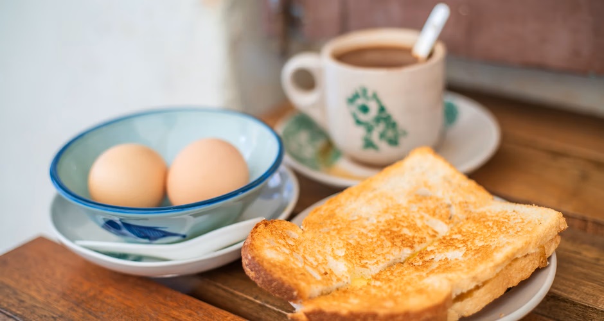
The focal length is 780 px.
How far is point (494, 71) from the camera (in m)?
0.619
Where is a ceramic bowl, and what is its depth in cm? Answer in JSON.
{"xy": [168, 146], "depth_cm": 48.0}
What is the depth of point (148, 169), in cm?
42.7
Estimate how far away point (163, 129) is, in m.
0.482
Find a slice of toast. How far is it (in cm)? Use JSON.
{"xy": [361, 228], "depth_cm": 39.9}
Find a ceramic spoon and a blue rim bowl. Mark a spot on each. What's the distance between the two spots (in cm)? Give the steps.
Ceramic spoon: pixel (180, 247), depth ≈ 39.2 cm
Blue rim bowl: pixel (164, 208), depth ≈ 38.3 cm
Gap across the image ≈ 2.1 cm
Depth gap = 39.2 - 38.3 = 0.9 cm
Total distance = sqrt(gap across the image^2 + depth gap^2) = sqrt(2.1^2 + 0.9^2) = 2.3 cm
